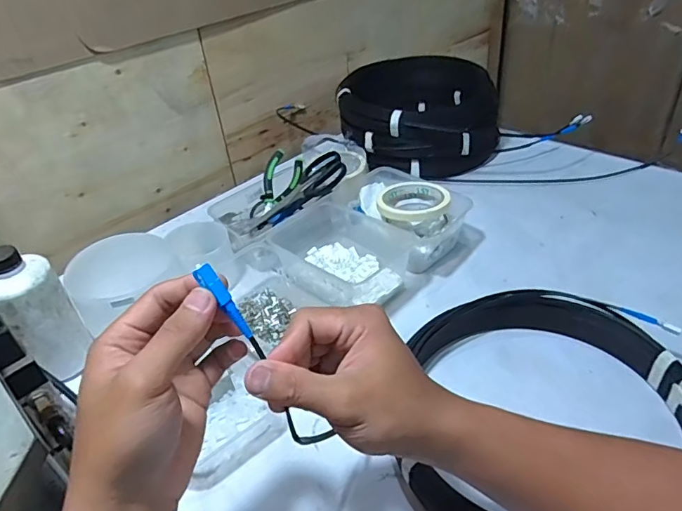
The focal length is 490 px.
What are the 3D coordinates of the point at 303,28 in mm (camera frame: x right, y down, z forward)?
(-78, -475, 1028)

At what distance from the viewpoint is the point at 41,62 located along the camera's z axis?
703 millimetres

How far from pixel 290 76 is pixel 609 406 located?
86.5 centimetres

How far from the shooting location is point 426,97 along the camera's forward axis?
1.002m

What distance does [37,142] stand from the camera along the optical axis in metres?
0.738

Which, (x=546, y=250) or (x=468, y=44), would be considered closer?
(x=546, y=250)

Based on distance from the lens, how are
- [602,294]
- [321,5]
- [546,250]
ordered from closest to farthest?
1. [602,294]
2. [546,250]
3. [321,5]

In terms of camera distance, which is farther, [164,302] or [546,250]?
[546,250]

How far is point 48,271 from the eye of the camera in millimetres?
509

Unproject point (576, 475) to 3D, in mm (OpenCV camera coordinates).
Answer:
(137, 129, 288)

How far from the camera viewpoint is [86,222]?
2.733 feet

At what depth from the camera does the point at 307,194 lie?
2.308 ft

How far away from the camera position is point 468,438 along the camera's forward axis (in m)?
0.294

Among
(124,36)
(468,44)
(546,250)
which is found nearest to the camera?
(546,250)

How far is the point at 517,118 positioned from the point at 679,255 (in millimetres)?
1049

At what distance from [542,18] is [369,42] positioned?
56.3 centimetres

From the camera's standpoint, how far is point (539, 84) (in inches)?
58.05

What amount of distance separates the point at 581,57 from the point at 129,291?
4.329 ft

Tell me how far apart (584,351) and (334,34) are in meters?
0.861

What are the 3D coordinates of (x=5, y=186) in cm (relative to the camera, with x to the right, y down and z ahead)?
(-50.0, -10.3, 73.1)

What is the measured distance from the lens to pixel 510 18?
1426 mm

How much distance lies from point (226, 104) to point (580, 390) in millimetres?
790
